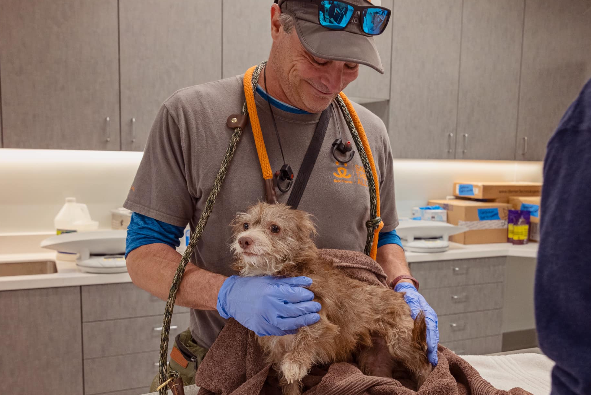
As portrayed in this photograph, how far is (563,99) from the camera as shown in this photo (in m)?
4.28

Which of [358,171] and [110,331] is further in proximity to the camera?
[110,331]

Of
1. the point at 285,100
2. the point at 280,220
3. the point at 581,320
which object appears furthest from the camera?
the point at 285,100

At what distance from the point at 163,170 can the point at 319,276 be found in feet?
1.69

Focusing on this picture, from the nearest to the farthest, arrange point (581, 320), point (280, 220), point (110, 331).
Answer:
1. point (581, 320)
2. point (280, 220)
3. point (110, 331)

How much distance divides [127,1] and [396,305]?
107 inches

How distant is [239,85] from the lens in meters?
1.42

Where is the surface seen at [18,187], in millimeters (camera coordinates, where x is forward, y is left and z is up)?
(3203, 1938, 71)

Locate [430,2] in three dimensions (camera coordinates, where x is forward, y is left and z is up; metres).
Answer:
(3.74, -1.11, 1.60)

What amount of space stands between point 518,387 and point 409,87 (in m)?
2.99

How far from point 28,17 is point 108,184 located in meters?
1.20

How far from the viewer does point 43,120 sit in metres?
2.86

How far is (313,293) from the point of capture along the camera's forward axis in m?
1.11

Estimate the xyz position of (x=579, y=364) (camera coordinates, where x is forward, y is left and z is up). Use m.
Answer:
(0.49, -0.31, -0.18)

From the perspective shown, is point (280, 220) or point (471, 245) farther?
point (471, 245)

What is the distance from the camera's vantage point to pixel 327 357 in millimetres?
1133

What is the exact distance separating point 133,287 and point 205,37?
68.0 inches

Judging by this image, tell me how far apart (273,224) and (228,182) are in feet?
0.77

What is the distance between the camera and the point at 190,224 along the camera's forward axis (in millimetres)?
1396

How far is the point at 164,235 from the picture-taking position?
129 cm

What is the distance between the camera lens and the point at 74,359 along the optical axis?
8.77 feet

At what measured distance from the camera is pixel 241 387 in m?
1.07

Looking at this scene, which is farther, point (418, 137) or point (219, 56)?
point (418, 137)
